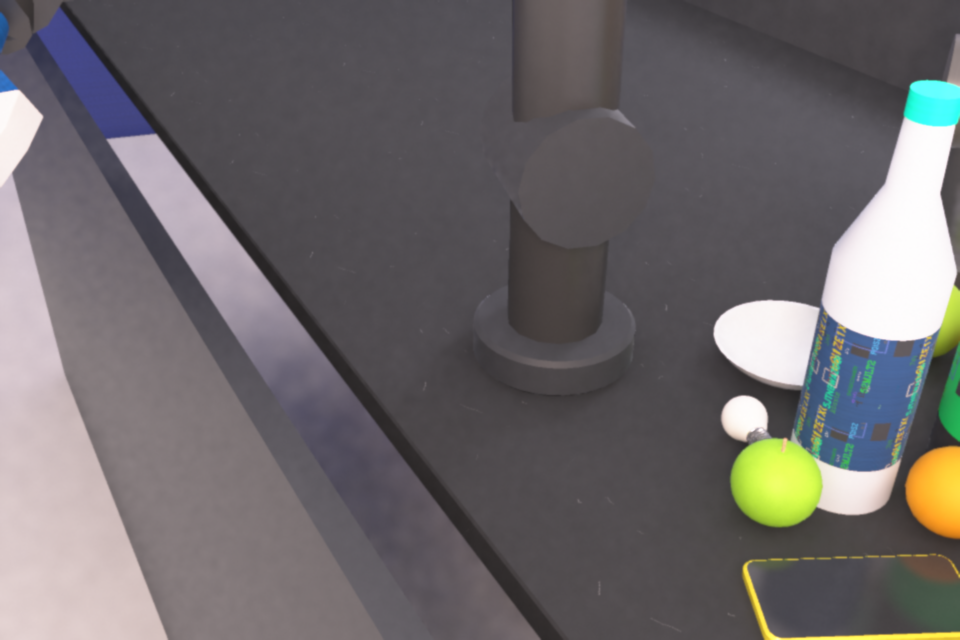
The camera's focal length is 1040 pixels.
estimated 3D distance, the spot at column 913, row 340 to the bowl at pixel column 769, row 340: 25.8 centimeters
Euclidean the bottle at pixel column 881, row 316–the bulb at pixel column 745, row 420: 16.3 centimeters
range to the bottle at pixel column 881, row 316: 65.1 centimeters
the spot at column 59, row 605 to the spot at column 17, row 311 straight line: 98.1 centimeters
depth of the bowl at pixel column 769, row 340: 91.6 centimeters
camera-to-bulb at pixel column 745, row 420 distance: 78.4 centimeters
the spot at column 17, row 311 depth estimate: 246.2 centimeters
